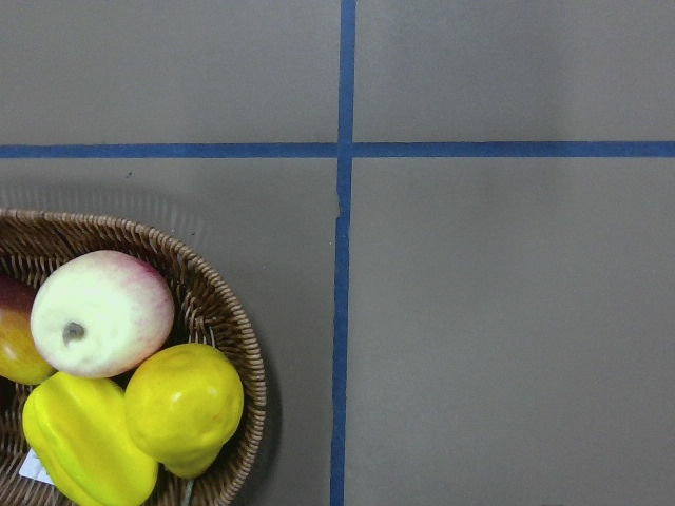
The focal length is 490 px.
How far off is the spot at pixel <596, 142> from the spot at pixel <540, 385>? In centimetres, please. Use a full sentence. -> The real-world distance between the spot at pixel <540, 385> and the spot at pixel <596, 142> is approximately 16.3 centimetres.
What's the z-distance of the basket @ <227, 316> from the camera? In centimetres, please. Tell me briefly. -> The basket @ <227, 316> lies at roughly 32.4 centimetres from the camera.
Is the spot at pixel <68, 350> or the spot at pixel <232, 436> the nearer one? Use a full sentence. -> Weighing the spot at pixel <68, 350> against the spot at pixel <232, 436> for camera distance, the nearer is the spot at pixel <68, 350>.
